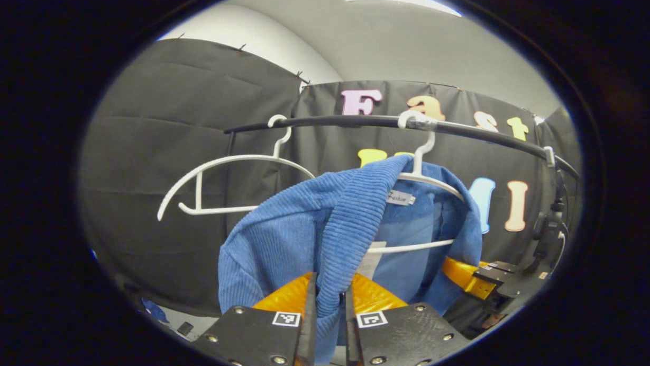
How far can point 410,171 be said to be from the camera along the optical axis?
0.172 m

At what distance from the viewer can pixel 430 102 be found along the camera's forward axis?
78.1 centimetres

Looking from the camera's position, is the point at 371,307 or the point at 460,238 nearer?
the point at 371,307

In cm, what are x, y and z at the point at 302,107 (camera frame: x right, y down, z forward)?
(-16.8, -62.4, 110.8)

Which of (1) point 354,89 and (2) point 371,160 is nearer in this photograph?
(2) point 371,160

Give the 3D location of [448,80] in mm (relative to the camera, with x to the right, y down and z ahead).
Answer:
(2033, -1972, 1717)

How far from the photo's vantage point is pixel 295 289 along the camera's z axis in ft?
0.310

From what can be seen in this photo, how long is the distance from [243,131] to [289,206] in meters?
0.331

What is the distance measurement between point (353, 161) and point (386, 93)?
586 mm

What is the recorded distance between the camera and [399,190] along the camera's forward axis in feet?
0.552

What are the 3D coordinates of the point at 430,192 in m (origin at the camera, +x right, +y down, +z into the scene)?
(0.134, 0.012, 0.184)

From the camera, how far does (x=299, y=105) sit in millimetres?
1120

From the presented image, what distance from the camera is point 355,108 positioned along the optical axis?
981 millimetres

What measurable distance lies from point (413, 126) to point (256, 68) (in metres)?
1.221

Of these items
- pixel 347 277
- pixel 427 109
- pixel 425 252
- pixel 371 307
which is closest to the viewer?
pixel 371 307

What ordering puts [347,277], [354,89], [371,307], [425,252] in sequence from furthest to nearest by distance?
[354,89] → [425,252] → [347,277] → [371,307]

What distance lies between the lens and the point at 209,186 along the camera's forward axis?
709 mm

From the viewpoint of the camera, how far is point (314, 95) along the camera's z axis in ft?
3.680

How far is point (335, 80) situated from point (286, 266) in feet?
9.420

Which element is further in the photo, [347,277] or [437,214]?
[437,214]

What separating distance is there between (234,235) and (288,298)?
0.087 metres

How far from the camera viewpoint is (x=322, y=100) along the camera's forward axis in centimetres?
108.6

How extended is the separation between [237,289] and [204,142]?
85.3 centimetres
